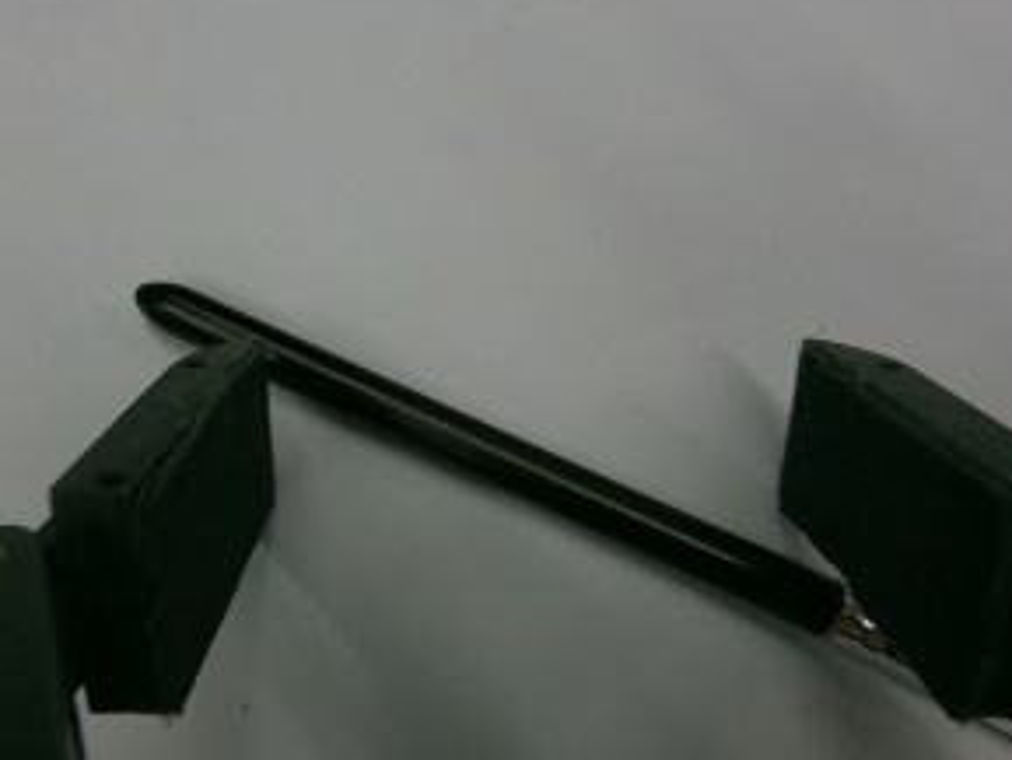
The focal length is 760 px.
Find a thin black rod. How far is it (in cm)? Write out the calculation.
Location: (407, 418)
Endpoints: (138, 293), (838, 613)
Size in the image = √((838 - 138)² + (613 - 293)²) = 770 px
Actual size ≈ 10.6 cm
Distance = focal length × actual size / size in the image = 760 × 10.6 / 770 = 10.5 cm
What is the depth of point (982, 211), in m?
0.120
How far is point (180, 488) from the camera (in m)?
0.066
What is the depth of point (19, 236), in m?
0.118
